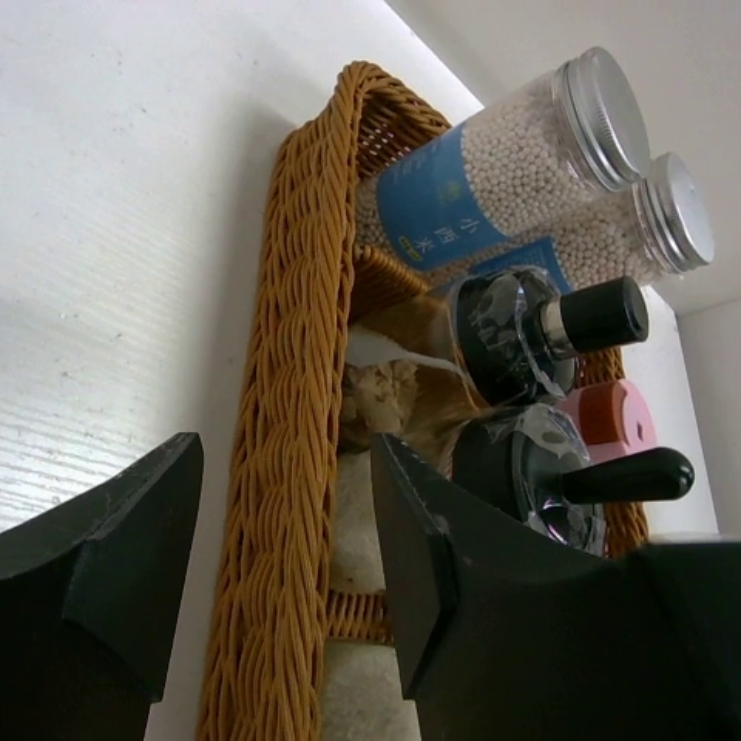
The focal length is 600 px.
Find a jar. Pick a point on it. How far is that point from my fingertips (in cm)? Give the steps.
Where the fingertips would meet: pixel (284, 446), depth ≈ 14.9 cm
Jar: pixel (564, 142), depth ≈ 23.6 cm
Forward = object depth − fingertip depth = 23.6 − 14.9 = 8.7 cm
Right of the fingertips ≈ 10.8 cm
Down from the fingertips ≈ -11.0 cm
Distance = √(forward² + right² + down²) = √(8.7² + 10.8² + (-11.0)²) = 17.7 cm
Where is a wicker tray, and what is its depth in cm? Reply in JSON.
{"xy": [275, 616], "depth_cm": 20.4}
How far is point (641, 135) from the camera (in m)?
0.26
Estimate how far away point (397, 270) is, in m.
0.27
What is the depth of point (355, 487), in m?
0.26
